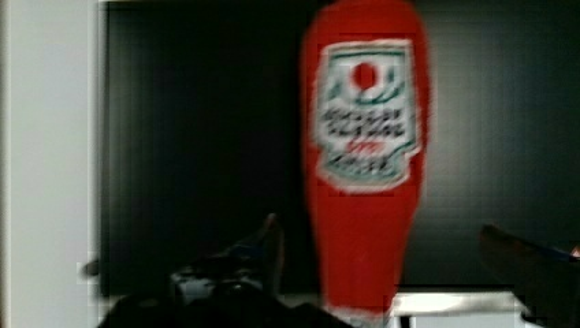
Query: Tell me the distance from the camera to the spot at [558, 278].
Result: That's 0.121 m.
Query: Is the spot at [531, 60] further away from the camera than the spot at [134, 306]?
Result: Yes
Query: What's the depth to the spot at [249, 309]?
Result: Somewhere near 0.095 m.
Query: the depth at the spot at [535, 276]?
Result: Maybe 0.133 m.
